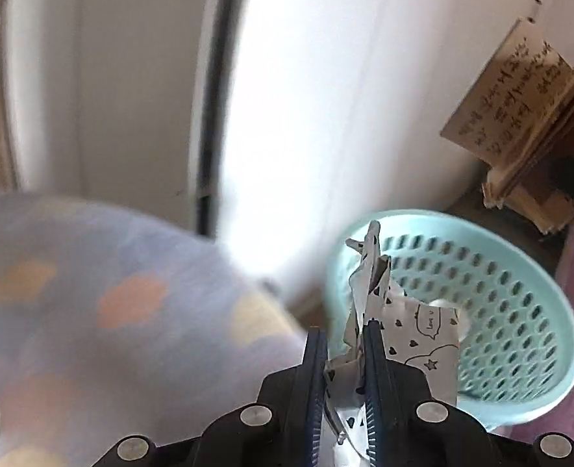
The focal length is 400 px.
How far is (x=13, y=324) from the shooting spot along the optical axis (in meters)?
0.22

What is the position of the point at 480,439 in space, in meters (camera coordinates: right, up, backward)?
(0.035, -0.039, -0.062)

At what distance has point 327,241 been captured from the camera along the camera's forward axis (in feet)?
3.29

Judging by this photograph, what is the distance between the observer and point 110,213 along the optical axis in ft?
1.04

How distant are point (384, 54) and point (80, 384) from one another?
2.513ft

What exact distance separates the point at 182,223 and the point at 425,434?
2.038 feet

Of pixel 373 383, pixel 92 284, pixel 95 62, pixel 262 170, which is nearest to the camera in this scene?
pixel 373 383

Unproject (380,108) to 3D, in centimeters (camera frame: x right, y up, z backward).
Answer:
(20.1, 27.9, -84.3)

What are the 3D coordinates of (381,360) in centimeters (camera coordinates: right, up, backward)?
(2.4, -3.3, -9.7)

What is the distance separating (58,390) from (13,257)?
125 mm

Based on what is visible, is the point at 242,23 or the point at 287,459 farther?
the point at 242,23

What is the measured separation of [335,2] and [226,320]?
0.51 meters

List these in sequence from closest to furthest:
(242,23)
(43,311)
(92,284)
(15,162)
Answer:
(43,311) → (92,284) → (242,23) → (15,162)

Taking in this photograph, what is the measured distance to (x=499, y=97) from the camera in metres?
0.17

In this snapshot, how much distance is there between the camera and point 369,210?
1124 millimetres

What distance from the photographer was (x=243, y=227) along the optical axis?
27.06 inches

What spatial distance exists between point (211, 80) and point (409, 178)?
88.4cm

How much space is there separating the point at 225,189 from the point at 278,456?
1.784 ft

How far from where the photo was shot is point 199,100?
51.9 centimetres

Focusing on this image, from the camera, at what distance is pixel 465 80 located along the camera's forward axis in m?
1.16

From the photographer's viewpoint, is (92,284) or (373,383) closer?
(373,383)

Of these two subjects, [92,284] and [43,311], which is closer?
[43,311]

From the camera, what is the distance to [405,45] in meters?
0.78
